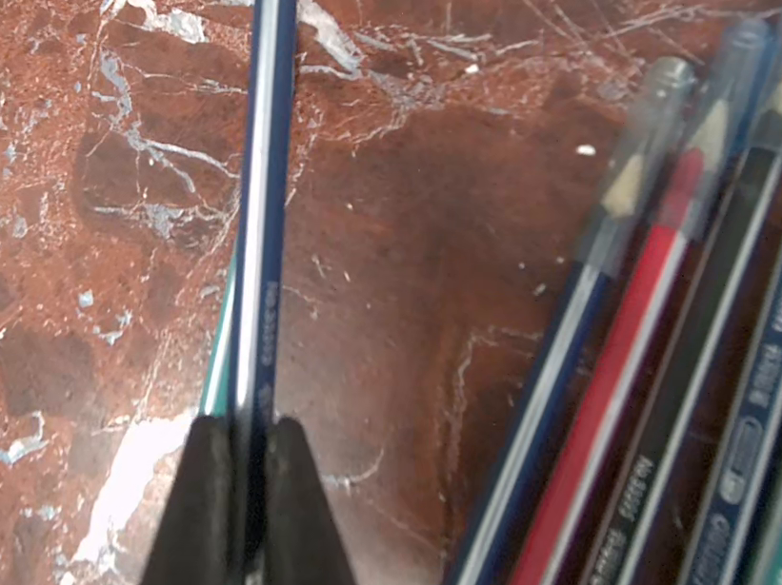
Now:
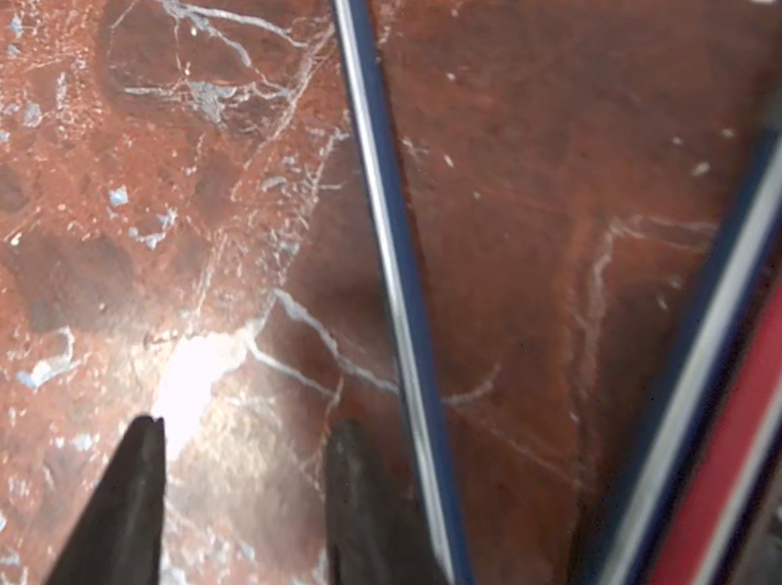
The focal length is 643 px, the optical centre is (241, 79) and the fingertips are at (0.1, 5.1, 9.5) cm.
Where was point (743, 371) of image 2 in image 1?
[562, 458]
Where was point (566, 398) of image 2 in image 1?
[435, 480]
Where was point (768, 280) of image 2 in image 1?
[584, 382]
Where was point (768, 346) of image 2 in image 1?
[579, 437]
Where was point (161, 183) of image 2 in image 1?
[120, 288]
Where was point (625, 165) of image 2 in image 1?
[482, 284]
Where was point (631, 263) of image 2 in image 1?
[486, 367]
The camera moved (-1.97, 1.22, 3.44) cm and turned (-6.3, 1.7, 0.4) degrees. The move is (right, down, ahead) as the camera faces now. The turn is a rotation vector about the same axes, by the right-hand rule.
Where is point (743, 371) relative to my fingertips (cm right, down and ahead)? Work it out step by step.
Same point in image 1: (562, 458)
Lens distortion: small
Without the rotation = (562, 458) rotated by (6.3, -1.7, -0.4) degrees = (524, 362)
Disparity in x = 524 − 743 = -219 px
Pixels from centre = 524 − 241 = 283 px
Depth = (focal length × move right − pixels from centre × move ahead) ÷ disparity = (643 × (-1.97) − 283 × 3.44) ÷ (-219) = (-1266.71 − 973.52) ÷ (-219) = -2240.23 ÷ (-219) = 10.2 cm
Right of the camera ≈ 8.0 cm
Down from the camera ≈ 4.3 cm
Offset = (right, down, depth) − fingertips = (8.0, 4.3, 10.2) − (0.1, 5.1, 9.5) = (7.9, -0.8, 0.7) cm
If I closed now, would that point be between the fingertips? no
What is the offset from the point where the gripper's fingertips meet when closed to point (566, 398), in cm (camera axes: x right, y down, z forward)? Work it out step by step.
Same point in image 1: (435, 480)
Lens distortion: small
Without the rotation = (435, 480) rotated by (6.3, -1.7, -0.4) degrees = (406, 384)
Disparity in x = 406 − 566 = -160 px
Pixels from centre = 406 − 241 = 165 px
Depth = (focal length × move right − pixels from centre × move ahead) ÷ disparity = (643 × (-1.97) − 165 × 3.44) ÷ (-160) = (-1266.71 − 567.6) ÷ (-160) = -1834.31 ÷ (-160) = 11.5 cm
Right of the camera ≈ 5.8 cm
Down from the camera ≈ 5.3 cm
Offset = (right, down, depth) − fingertips = (5.8, 5.3, 11.5) − (0.1, 5.1, 9.5) = (5.7, 0.2, 2.0) cm
If I closed now, would that point be between the fingertips? no
